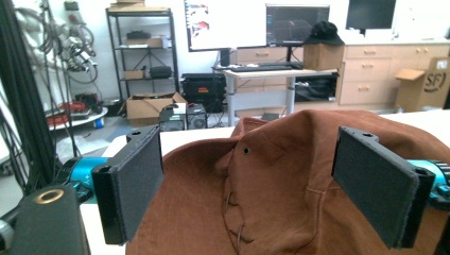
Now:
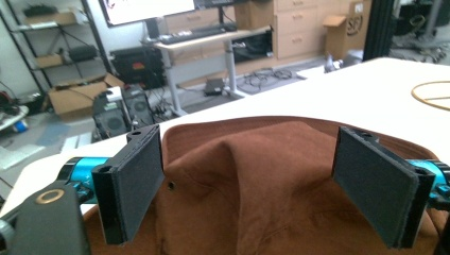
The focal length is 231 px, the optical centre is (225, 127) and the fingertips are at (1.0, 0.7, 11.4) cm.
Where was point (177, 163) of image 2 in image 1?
[258, 128]
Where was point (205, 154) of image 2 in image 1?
[285, 120]
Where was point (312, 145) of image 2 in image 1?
[384, 125]
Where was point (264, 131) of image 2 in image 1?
[340, 111]
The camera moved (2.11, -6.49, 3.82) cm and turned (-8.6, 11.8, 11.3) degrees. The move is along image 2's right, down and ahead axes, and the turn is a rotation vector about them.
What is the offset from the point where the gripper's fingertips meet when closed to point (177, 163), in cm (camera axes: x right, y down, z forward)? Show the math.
Same point in image 1: (258, 128)
Lens distortion: small
With the camera's turn undone = (258, 128) rotated by (8.6, -11.8, -11.3) degrees = (207, 91)
Shift in y = 91 - 163 = -72 px
Pixels from centre = 91 - 127 = -36 px
Depth = (focal length · move down - pixels from centre · move ahead) / shift = (231 · (-6.49) - (-36) · 3.82) / (-72) = (-1499.19 - (-137.52)) / (-72) = -1361.67 / (-72) = 18.9 cm
Right of the camera = (x - centre x) · depth / focal length = (177 - 225) · 18.9 / 231 = -3.9 cm
Down from the camera = (y - centre y) · depth / focal length = (163 - 127) · 18.9 / 231 = 2.9 cm
From the fingertips = (right, down, depth) - fingertips = (-3.9, 2.9, 18.9) - (1.0, 0.7, 11.4) = (-4.9, 2.2, 7.5) cm
Between the fingers? no
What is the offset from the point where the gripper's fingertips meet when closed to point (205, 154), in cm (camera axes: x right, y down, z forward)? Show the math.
Same point in image 1: (285, 120)
Lens distortion: small
With the camera's turn undone = (285, 120) rotated by (8.6, -11.8, -11.3) degrees = (231, 79)
Shift in y = 79 - 154 = -75 px
Pixels from centre = 79 - 127 = -48 px
Depth = (focal length · move down - pixels from centre · move ahead) / shift = (231 · (-6.49) - (-48) · 3.82) / (-75) = (-1499.19 - (-183.36)) / (-75) = -1315.83 / (-75) = 17.5 cm
Right of the camera = (x - centre x) · depth / focal length = (205 - 225) · 17.5 / 231 = -1.5 cm
Down from the camera = (y - centre y) · depth / focal length = (154 - 127) · 17.5 / 231 = 2.0 cm
From the fingertips = (right, down, depth) - fingertips = (-1.5, 2.0, 17.5) - (1.0, 0.7, 11.4) = (-2.5, 1.3, 6.1) cm
Between the fingers? no
